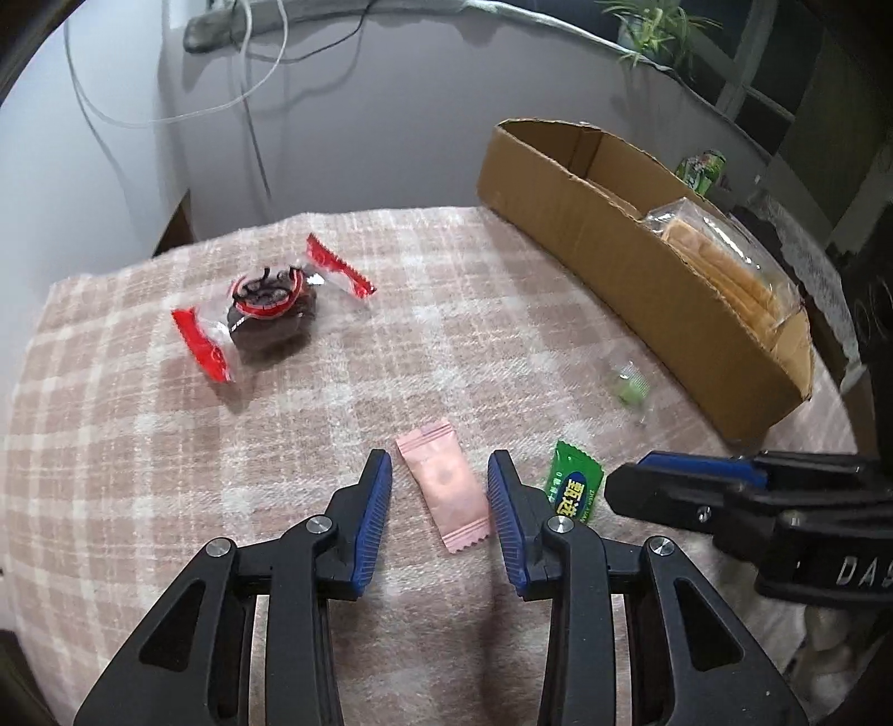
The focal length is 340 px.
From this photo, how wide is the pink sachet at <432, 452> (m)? Approximately 0.020 m
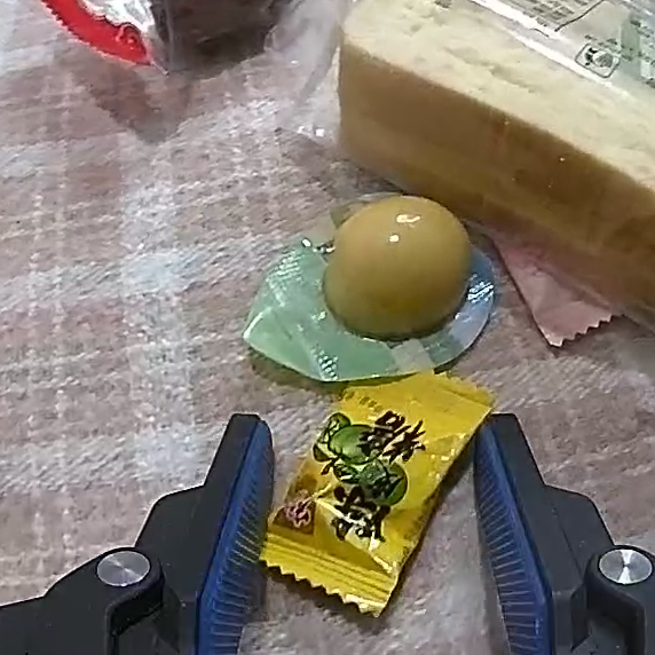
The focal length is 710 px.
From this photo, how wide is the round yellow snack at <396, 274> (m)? Approximately 0.026 m
